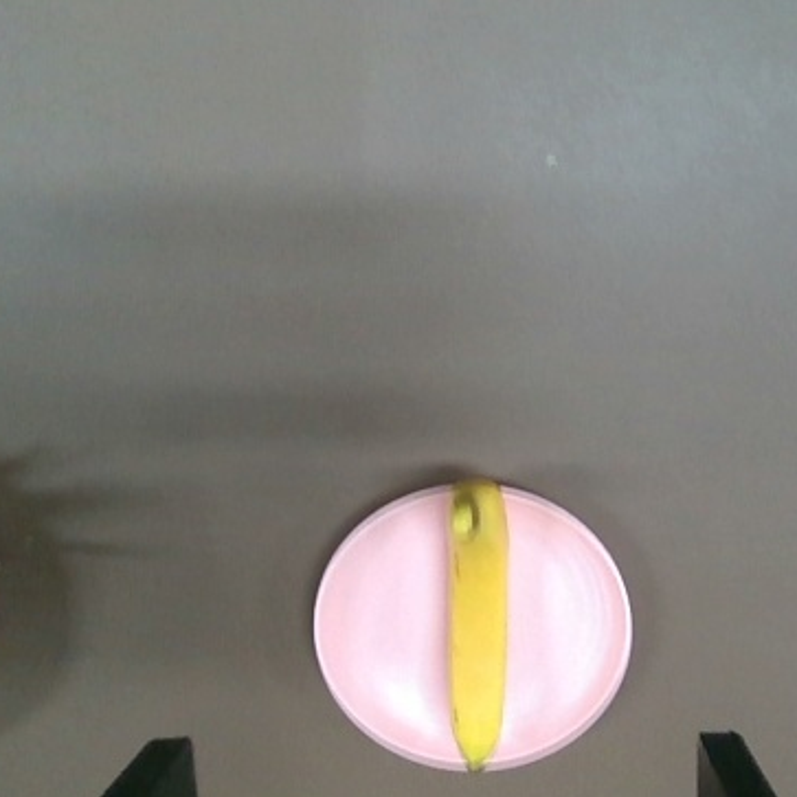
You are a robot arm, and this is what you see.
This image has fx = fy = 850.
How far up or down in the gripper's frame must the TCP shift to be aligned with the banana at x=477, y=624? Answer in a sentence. The gripper's vertical error to the banana at x=477, y=624, expressed in its own frame, is 8.9cm down.
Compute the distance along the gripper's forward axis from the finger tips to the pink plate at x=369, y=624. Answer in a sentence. Counting only the direction the gripper points, the pink plate at x=369, y=624 is ahead of the jaw tips by 36.8cm.
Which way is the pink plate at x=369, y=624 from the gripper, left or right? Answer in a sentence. To bring the tool in line with the pink plate at x=369, y=624, nudge it left.
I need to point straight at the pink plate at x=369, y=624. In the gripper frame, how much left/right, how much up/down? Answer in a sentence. The in-plane displacement from the gripper axis to the pink plate at x=369, y=624 amounts to 7.1cm to the left and 10.1cm down.
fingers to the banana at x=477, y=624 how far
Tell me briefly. Straight-line range from the fingertips to the banana at x=477, y=624: 34.5cm.
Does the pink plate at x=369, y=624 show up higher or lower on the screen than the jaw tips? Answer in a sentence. In the camera image, the pink plate at x=369, y=624 appears higher than the jaw tips.
